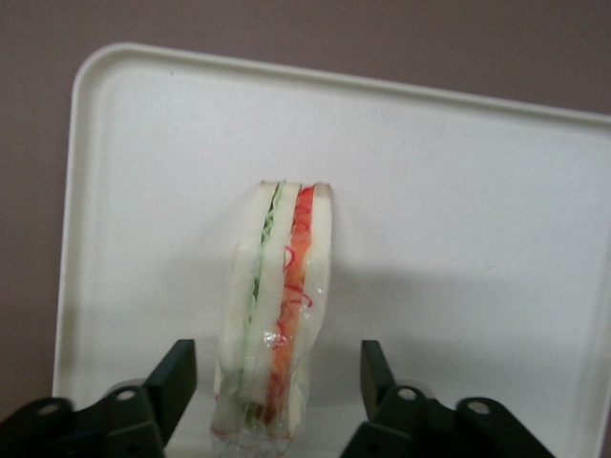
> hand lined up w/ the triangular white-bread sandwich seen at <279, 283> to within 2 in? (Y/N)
Y
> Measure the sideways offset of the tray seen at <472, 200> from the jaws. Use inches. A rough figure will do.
right by 5 in
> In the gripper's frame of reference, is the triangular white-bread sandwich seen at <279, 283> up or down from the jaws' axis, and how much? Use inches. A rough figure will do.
up by 1 in
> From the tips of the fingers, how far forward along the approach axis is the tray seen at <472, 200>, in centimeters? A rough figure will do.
roughly 10 cm
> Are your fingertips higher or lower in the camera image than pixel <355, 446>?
higher
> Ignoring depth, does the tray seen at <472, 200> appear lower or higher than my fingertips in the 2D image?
higher
